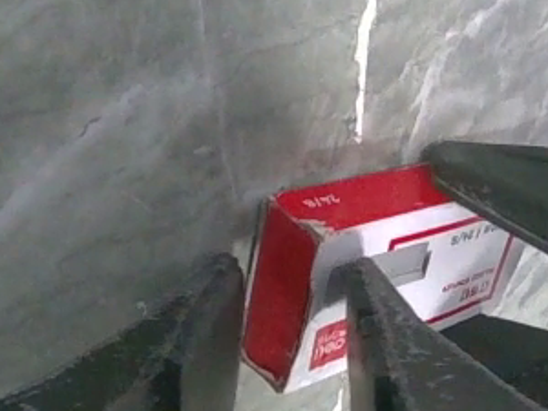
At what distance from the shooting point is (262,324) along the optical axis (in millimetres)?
160

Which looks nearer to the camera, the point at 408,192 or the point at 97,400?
the point at 97,400

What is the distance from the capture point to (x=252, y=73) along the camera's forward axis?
0.444ft

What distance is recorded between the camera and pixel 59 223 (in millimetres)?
126

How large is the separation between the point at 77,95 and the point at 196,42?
2.1 cm

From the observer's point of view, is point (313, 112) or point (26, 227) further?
point (313, 112)

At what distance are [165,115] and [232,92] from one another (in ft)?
0.042

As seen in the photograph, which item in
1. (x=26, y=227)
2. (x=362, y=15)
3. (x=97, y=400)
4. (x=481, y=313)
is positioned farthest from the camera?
(x=481, y=313)

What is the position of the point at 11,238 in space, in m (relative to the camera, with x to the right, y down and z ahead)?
(-0.040, 0.005, 0.122)

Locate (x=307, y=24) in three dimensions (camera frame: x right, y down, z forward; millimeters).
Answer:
(6, -32, 137)

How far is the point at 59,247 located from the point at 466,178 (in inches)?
3.23

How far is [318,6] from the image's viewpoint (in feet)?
0.449

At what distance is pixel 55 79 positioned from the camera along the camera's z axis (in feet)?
0.375

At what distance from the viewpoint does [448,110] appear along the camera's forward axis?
172 millimetres

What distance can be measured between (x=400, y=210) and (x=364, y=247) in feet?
0.036

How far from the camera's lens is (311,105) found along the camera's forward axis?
14.7 centimetres

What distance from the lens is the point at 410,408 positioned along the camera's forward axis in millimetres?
76

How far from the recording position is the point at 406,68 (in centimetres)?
15.8

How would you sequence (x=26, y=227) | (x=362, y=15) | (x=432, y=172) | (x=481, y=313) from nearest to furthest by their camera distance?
(x=26, y=227) → (x=362, y=15) → (x=432, y=172) → (x=481, y=313)

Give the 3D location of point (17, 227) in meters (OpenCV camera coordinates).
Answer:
(-0.039, 0.003, 0.122)

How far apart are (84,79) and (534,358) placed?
0.117 m
